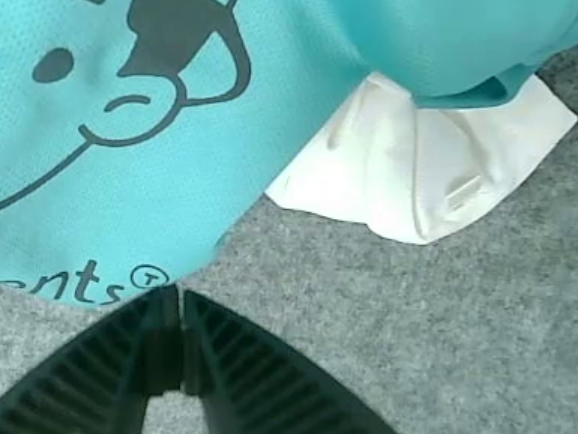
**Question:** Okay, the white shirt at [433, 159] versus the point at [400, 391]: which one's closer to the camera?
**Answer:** white shirt at [433, 159]

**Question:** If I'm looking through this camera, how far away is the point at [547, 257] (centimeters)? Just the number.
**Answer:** 25.0

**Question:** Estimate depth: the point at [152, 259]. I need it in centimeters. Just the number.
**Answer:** 19.3

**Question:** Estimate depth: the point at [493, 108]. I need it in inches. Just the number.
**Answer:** 9.1

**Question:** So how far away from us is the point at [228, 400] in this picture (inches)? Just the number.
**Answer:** 4.0

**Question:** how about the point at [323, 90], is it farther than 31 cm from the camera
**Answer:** no

